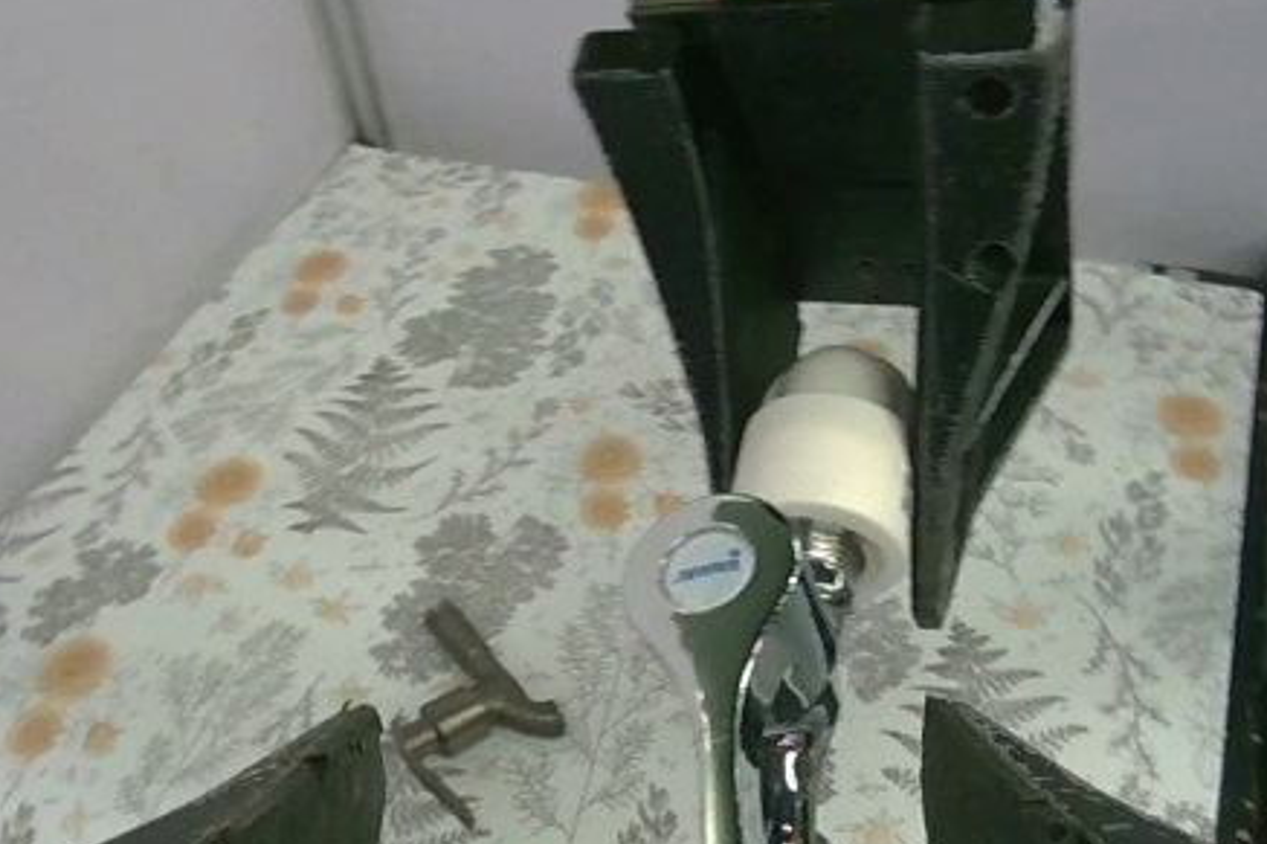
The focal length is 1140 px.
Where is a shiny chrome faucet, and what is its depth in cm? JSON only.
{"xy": [740, 590], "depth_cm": 17.7}
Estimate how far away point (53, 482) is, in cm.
71.7
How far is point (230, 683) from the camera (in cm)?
61.5
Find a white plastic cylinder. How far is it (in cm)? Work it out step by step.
Pixel: (824, 453)
Endpoints: (772, 396), (909, 508)
Size in the image = sqrt((909 - 772)^2 + (508 - 396)^2) = 177 px
True size: about 3.7 cm
Distance = focal length * true size / size in the image = 1140 * 3.7 / 177 = 23.8 cm
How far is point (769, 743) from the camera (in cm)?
17.7
